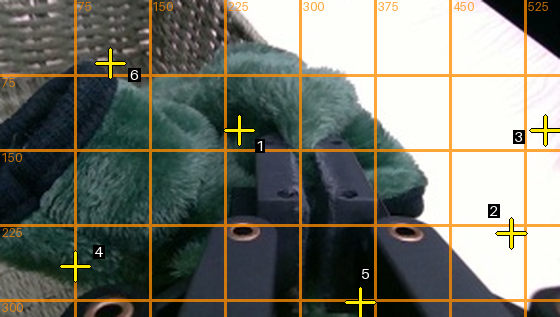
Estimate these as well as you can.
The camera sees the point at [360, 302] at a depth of 8.3 cm.
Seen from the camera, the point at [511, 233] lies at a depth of 36.3 cm.
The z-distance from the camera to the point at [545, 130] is 47.6 cm.
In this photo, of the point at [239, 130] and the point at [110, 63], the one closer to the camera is the point at [239, 130].
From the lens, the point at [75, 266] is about 9.4 cm away.
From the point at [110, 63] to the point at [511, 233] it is 36.5 cm.
